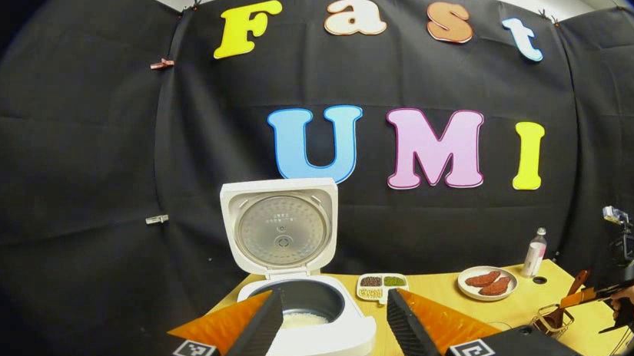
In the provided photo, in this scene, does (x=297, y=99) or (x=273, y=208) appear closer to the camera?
(x=273, y=208)

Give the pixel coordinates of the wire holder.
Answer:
(546, 324)

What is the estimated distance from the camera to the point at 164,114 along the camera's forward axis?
0.88 metres

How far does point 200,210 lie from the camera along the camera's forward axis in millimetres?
935

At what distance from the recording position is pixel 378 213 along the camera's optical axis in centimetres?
83.0

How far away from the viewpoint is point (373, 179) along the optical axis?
32.28 inches

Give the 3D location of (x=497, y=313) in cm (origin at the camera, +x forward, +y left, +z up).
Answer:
(42.5, -47.6, -41.2)

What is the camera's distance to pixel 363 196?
834mm

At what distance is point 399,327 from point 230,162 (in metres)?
0.89

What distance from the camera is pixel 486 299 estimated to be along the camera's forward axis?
1.614 ft

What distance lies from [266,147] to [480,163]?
775 mm

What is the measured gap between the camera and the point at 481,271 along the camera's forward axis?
0.65 m

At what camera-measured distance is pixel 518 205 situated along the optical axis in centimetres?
69.6

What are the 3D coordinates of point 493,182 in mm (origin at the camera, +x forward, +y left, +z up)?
(716, -630, -15)

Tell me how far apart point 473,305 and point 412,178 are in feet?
1.69

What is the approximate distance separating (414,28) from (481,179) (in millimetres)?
685

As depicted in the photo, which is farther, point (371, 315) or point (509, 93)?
point (509, 93)

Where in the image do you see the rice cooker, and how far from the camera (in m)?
(306, 331), 0.303 m

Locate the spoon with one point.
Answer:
[582, 280]
